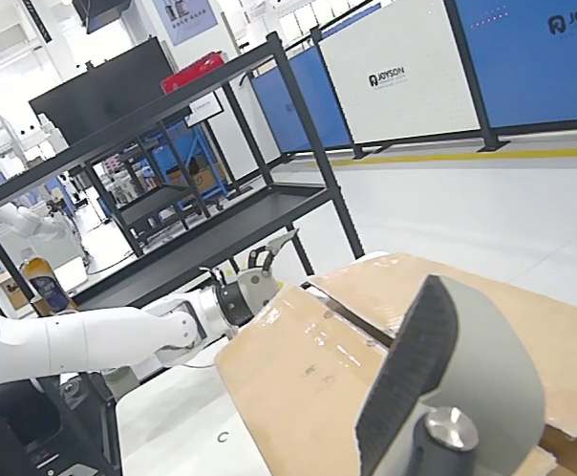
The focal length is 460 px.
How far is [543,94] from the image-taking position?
271.5 centimetres

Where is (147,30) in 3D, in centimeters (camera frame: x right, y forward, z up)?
(-106.1, 340.8, 154.2)

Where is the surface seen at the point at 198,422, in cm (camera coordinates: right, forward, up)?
(-12.5, 61.6, -26.0)

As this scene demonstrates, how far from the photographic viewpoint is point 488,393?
8.7cm

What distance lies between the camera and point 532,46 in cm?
261.4

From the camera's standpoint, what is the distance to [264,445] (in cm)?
33.5

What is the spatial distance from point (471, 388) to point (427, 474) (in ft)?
0.060

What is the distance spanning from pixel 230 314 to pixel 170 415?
172mm

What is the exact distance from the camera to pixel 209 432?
59.0 centimetres

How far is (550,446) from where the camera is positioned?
26.0cm

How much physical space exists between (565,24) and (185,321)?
8.340 feet

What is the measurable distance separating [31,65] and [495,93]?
4.605 meters

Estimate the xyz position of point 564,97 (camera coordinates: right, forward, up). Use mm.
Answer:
(1396, 2630, 700)

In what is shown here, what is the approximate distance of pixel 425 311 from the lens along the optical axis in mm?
101

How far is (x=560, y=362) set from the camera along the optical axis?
11.65 inches

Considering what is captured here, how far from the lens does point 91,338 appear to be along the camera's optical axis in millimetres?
591

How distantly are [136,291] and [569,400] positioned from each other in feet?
2.704
